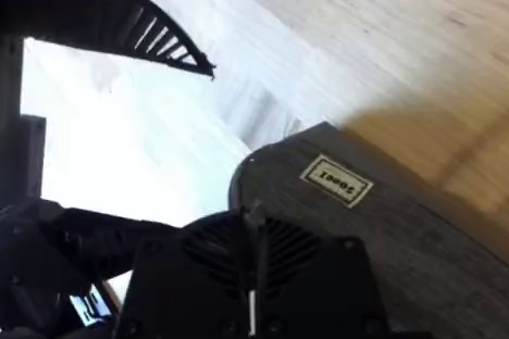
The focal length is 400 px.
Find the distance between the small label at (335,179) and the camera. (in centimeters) 22.6 cm.
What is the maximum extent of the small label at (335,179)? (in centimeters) 3.6 cm.
